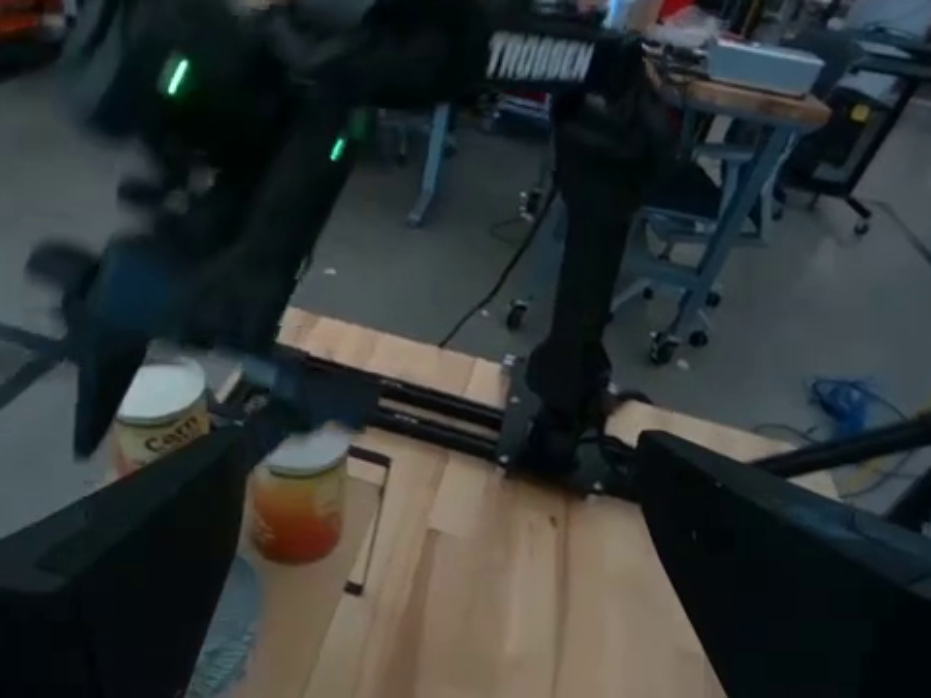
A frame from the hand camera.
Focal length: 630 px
**How far forward must the end effector still travel before its fingertips draw level with the can located at (163, 410)?**
~265 millimeters

**Compared with the jaws, is the can located at (163, 410) on the left or the right?**
left

